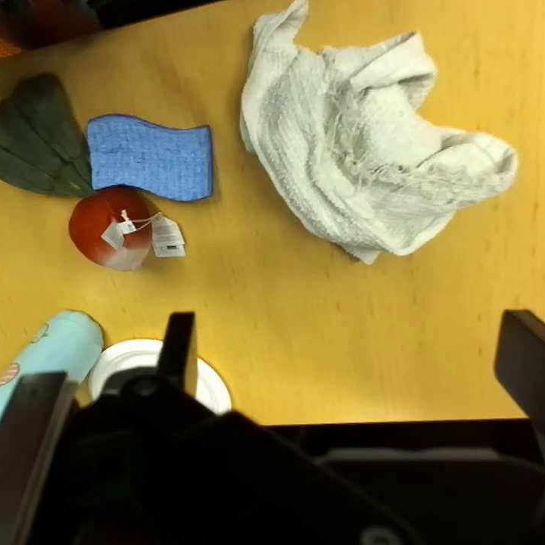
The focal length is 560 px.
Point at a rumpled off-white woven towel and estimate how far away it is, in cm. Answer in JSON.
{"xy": [365, 152], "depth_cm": 41.1}
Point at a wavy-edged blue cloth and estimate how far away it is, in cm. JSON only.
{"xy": [151, 157], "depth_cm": 50.1}
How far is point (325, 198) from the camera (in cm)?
43.4
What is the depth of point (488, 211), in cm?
48.7
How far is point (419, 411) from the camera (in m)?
0.608
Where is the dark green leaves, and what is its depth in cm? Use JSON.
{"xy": [35, 141], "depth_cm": 51.4}
